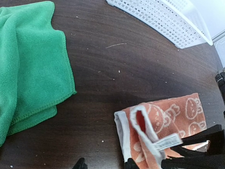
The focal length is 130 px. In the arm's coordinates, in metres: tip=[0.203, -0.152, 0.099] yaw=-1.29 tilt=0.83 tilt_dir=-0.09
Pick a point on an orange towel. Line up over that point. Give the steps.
Orange towel: at (159, 124)
Going straight down, the gripper lands at: (82, 153)
Error right in the image: about 0.107 m
Error up in the image: about 0.042 m
Image right, in the arm's axes = (cos(yaw), sin(yaw)) = (cos(-1.29), sin(-1.29)) = (0.277, -0.961)
Image up, in the arm's axes = (-sin(yaw), cos(yaw)) = (0.961, 0.277)
Move = error right * image right + error up * image up = 0.107 * (0.277, -0.961) + 0.042 * (0.961, 0.277) = (0.070, -0.091) m
Goal = tip + move = (0.203, -0.152) + (0.070, -0.091) = (0.273, -0.243) m
Distance to move = sqrt(0.070^2 + (-0.091)^2) = 0.115 m
Lined up to begin with (within 0.02 m)? 0.115 >= 0.02, so no
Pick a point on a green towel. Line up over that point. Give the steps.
Green towel: at (20, 70)
Going straight down, the gripper lands at: (82, 153)
Error right in the image: about -0.107 m
Error up in the image: about 0.111 m
Image right, in the arm's axes = (cos(yaw), sin(yaw)) = (cos(-1.29), sin(-1.29)) = (0.277, -0.961)
Image up, in the arm's axes = (-sin(yaw), cos(yaw)) = (0.961, 0.277)
Move = error right * image right + error up * image up = -0.107 * (0.277, -0.961) + 0.111 * (0.961, 0.277) = (0.077, 0.134) m
Goal = tip + move = (0.203, -0.152) + (0.077, 0.134) = (0.280, -0.018) m
Distance to move = sqrt(0.077^2 + 0.134^2) = 0.155 m
Lined up to begin with (within 0.02 m)? 0.155 >= 0.02, so no
